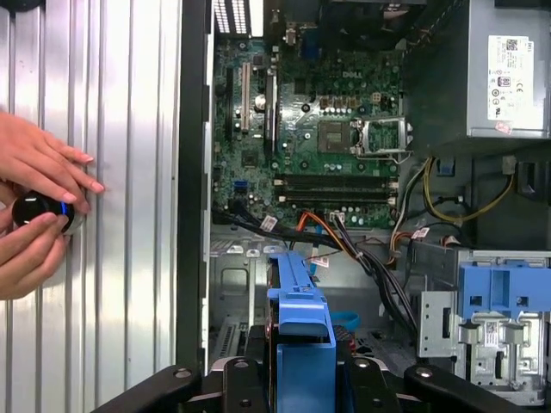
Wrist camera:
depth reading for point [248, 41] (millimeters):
444
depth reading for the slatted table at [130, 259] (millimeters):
462
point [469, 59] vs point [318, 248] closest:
point [469, 59]
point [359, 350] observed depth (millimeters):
422
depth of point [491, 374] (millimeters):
315
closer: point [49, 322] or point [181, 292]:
point [181, 292]
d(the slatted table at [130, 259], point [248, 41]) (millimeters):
330
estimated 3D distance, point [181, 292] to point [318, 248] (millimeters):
182
